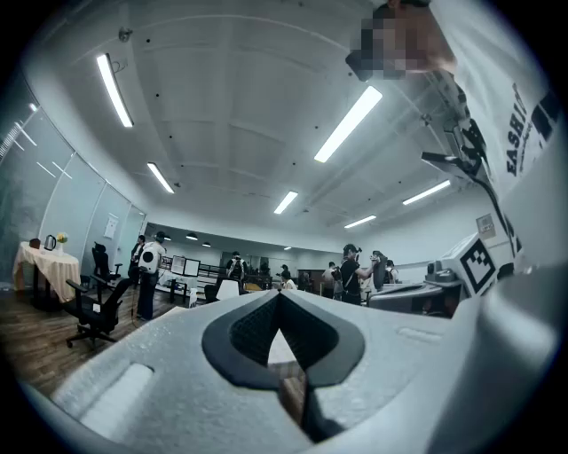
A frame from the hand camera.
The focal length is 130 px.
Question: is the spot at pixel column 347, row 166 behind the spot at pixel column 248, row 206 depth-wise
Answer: No

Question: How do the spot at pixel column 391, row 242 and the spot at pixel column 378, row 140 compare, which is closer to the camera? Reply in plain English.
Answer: The spot at pixel column 378, row 140 is closer.

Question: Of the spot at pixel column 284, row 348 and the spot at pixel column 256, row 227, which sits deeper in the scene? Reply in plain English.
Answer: Probably the spot at pixel column 256, row 227.

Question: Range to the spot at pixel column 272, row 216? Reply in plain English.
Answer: The depth is 4.95m.

